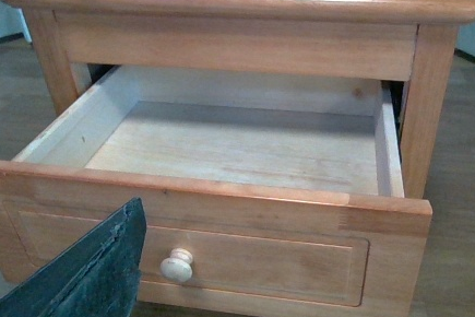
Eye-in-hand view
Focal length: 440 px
What is the current distance between the fingertips and the drawer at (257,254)?
[A] 24.8 cm
[B] 13.2 cm
Answer:
[A]
